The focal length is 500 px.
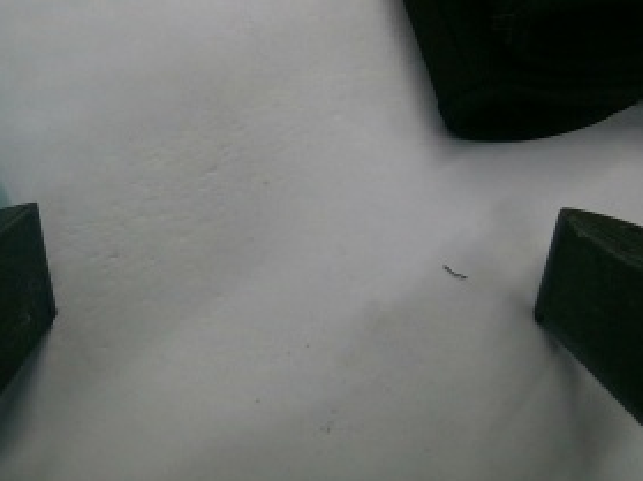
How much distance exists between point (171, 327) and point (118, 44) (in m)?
0.072

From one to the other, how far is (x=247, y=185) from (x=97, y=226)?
0.105ft

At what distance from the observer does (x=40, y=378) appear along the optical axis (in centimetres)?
8.5

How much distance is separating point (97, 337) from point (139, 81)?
60 millimetres

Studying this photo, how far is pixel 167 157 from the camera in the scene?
0.106 metres

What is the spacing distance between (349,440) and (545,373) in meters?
0.039

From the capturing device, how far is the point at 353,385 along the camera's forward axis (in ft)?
0.304

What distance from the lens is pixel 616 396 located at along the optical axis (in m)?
0.076

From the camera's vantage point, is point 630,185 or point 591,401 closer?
point 591,401

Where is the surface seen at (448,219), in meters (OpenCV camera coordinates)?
(0.026, -0.004, 0.109)

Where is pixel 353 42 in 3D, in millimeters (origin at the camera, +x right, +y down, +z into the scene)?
(8, -49, 125)

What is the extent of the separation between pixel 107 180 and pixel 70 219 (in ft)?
0.037

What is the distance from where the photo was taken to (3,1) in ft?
0.383

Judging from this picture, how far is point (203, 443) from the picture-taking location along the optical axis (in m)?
0.085

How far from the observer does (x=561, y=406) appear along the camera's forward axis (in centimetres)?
9.7

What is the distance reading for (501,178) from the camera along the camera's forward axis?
0.377 feet

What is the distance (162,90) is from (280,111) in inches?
1.09

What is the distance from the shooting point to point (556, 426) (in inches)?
3.75

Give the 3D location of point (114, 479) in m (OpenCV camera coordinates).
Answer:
(-0.035, 0.040, 0.080)

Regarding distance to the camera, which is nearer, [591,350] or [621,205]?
[591,350]

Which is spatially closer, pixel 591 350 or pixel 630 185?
pixel 591 350
